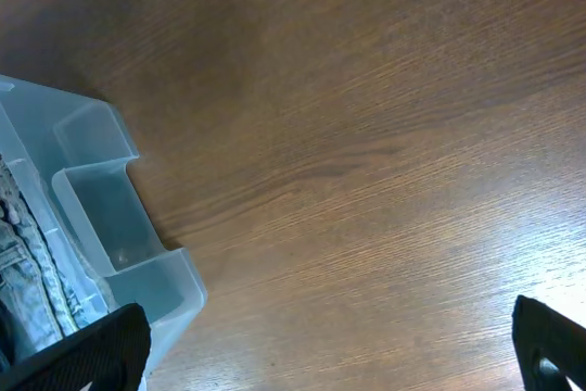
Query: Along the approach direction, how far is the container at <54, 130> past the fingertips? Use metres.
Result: 0.287 metres from the fingertips.
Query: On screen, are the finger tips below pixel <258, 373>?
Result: No.
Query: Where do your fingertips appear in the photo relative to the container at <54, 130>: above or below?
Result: In the photo, the fingertips are below the container at <54, 130>.
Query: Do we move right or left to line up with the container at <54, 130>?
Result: Left for the container at <54, 130>.
